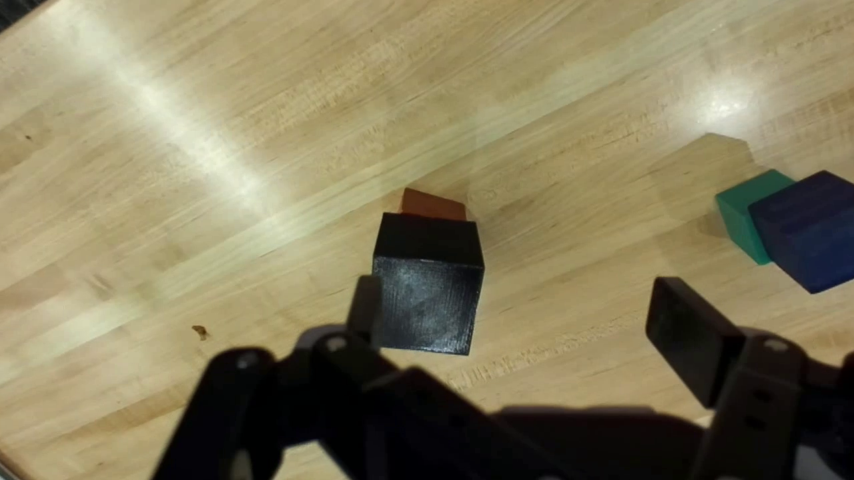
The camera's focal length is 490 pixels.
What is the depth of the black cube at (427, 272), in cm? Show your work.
Real size ≈ 8.8 cm
Edges: (420, 349), (433, 218)
Apparent size = sqrt((433 - 420)^2 + (349 - 218)^2) = 132 px
Depth = focal length * real size / apparent size = 490 * 8.8 / 132 = 32.7 cm
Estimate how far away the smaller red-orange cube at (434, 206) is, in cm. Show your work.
Real size ≈ 5.3 cm
Edges: (402, 200), (467, 213)
Apparent size = sqrt((467 - 402)^2 + (213 - 200)^2) = 66 px
Depth = focal length * real size / apparent size = 490 * 5.3 / 66 = 39.3 cm
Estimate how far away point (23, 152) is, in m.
0.390
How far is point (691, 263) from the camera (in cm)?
41.0
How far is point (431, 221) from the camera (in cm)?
33.7
